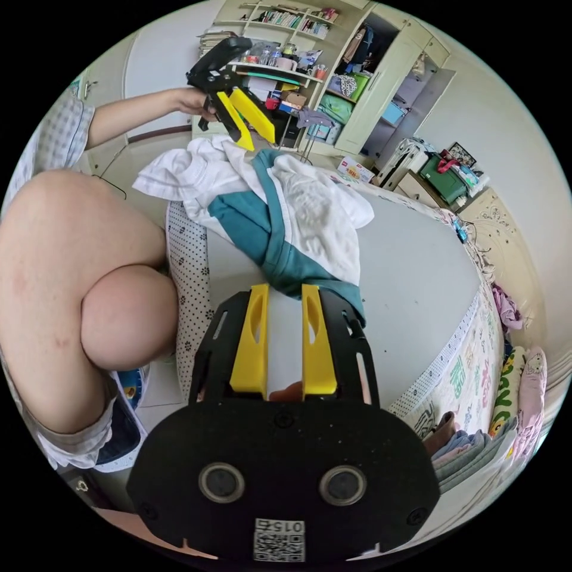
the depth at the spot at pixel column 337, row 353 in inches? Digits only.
2.8

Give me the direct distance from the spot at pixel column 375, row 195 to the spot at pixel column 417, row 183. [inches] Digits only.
54.7

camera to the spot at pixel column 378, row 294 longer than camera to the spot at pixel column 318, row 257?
Yes.

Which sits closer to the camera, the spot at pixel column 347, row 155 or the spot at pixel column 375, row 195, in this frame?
spot at pixel column 375, row 195

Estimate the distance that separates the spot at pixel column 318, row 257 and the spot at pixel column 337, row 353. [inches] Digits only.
5.7

